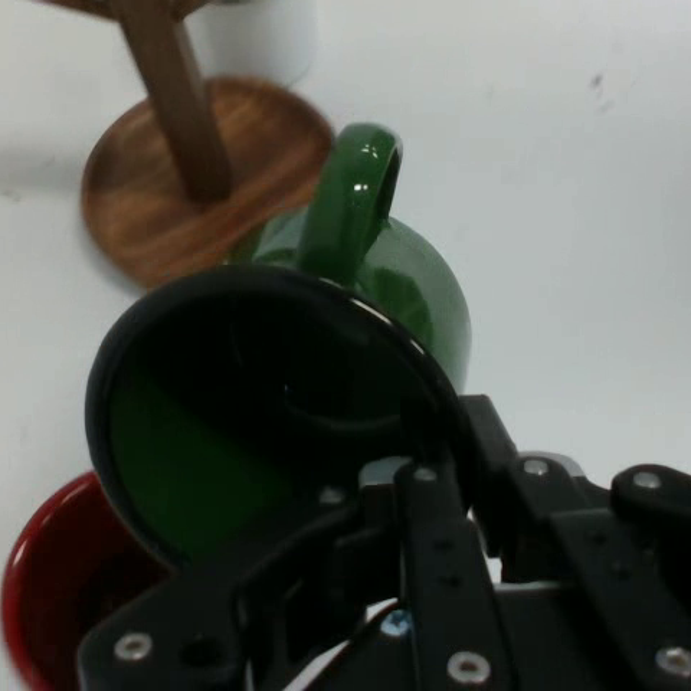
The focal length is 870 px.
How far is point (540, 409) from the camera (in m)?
0.43
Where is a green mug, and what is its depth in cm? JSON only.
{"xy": [268, 373], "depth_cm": 24.7}
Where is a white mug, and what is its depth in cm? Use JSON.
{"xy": [265, 39], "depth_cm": 48.2}
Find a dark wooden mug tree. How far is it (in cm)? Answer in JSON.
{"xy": [208, 159], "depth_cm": 44.3}
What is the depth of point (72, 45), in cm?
55.5
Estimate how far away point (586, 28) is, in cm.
51.2
